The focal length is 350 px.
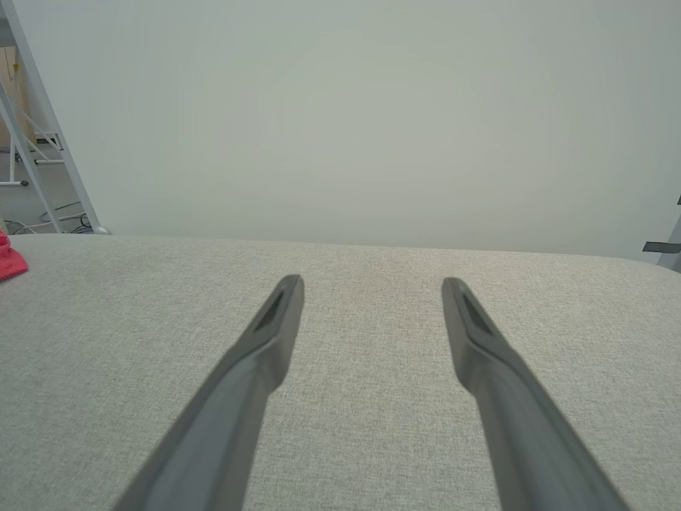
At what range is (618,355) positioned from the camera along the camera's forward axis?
0.879 feet

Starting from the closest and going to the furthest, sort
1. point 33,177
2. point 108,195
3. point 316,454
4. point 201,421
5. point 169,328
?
point 201,421, point 316,454, point 169,328, point 108,195, point 33,177

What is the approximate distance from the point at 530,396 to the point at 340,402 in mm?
195

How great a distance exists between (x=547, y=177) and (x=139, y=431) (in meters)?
0.626

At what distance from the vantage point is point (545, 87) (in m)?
0.491

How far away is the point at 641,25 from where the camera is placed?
1.404 feet

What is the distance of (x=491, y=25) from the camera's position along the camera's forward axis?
469 mm

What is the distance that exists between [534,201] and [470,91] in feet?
0.712

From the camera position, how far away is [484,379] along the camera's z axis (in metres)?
0.074

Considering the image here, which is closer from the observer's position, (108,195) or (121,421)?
(121,421)

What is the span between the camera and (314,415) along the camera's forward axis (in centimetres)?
23.3

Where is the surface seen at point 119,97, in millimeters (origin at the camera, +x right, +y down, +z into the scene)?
(-403, -289, 644)

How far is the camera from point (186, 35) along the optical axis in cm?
56.3

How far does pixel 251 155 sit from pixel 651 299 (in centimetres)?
62.3

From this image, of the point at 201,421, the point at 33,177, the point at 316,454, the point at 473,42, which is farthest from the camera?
the point at 33,177

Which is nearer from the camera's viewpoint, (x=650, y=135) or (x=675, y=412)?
(x=675, y=412)

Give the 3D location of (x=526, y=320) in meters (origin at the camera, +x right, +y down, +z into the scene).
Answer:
(0.171, 0.060, 0.308)

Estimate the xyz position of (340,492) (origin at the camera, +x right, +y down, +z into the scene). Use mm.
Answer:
(0, 133, 193)

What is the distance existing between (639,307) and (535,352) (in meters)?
0.150

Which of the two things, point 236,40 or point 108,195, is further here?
point 108,195

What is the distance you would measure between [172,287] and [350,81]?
0.404m

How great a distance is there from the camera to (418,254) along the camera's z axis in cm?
43.7

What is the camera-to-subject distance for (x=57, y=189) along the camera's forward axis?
1861mm
